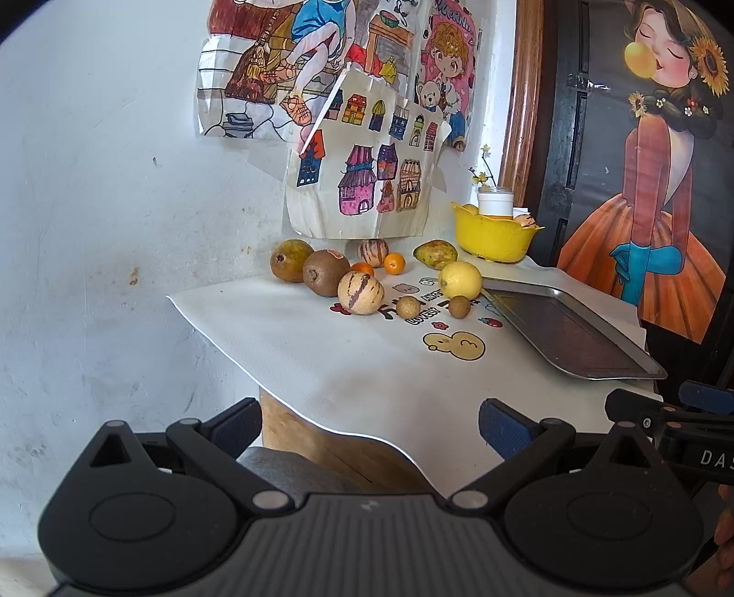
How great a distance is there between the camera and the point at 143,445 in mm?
76

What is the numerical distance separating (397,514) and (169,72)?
0.39 m

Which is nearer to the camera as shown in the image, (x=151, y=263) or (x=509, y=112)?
(x=151, y=263)

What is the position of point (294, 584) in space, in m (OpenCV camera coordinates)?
(-0.011, 0.040, 0.039)

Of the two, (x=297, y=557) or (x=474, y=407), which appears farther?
(x=474, y=407)

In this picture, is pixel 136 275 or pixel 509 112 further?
pixel 509 112

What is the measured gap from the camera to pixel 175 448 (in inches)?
2.97

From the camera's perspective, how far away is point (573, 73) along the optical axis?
2.301 ft

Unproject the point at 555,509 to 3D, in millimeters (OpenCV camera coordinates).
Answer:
(36, 37, 52)

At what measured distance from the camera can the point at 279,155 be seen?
0.38 meters

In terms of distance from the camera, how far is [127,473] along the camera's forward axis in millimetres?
57

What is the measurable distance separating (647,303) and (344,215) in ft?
3.12

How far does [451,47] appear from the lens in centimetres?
53.6

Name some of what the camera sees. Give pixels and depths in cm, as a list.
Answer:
- yellow lemon (460,280): 42.3 cm
- striped melon (361,292): 33.9 cm
- bare metal tray (573,330): 41.8 cm
- brown kiwi (324,272): 36.9 cm

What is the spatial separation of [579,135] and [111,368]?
3.933 ft

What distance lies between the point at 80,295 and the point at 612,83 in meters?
1.29

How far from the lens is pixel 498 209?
66.7 cm

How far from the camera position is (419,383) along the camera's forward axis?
0.873 feet
